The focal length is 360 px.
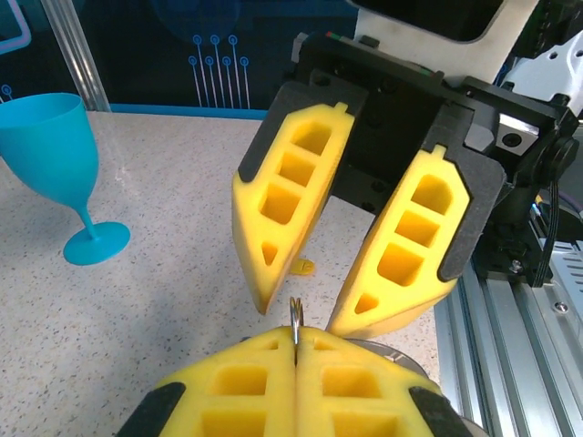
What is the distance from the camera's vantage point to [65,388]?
0.286 meters

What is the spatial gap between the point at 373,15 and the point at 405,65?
0.78 inches

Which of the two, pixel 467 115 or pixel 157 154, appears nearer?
pixel 467 115

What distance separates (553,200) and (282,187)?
35.6cm

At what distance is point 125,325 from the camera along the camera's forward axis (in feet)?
1.089

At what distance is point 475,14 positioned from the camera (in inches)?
3.78

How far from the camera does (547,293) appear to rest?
339mm

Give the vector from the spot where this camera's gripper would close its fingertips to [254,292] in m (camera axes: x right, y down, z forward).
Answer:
(-0.012, -0.013, 0.007)

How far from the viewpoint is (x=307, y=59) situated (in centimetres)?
12.5

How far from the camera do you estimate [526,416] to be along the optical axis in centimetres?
25.7

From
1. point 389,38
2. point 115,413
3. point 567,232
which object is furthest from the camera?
point 567,232

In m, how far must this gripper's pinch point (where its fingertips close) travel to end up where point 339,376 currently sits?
0.023

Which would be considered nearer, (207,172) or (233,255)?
(233,255)

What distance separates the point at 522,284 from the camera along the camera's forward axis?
351 millimetres

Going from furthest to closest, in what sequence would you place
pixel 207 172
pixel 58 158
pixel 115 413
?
pixel 207 172 → pixel 58 158 → pixel 115 413

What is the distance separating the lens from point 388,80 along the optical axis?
0.392 feet

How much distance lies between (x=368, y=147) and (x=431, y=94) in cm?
3.3

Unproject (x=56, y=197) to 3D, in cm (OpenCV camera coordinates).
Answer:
(-23.4, -2.1, 35.0)

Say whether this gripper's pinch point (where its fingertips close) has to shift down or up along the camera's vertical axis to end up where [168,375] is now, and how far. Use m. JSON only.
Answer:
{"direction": "down", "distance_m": 0.096}

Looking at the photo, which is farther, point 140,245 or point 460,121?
point 140,245

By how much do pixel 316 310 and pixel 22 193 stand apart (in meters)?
0.473

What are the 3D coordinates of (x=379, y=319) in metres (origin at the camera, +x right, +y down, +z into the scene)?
(0.023, 0.027, 0.093)

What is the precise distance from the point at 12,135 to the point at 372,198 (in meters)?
0.309

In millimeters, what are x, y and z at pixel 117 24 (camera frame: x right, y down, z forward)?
(-346, -387, 700)

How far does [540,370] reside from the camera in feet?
0.930

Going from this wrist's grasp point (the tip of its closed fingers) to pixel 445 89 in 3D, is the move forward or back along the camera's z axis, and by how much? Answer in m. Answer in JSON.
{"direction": "forward", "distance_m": 0.025}

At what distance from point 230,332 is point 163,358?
0.198 feet
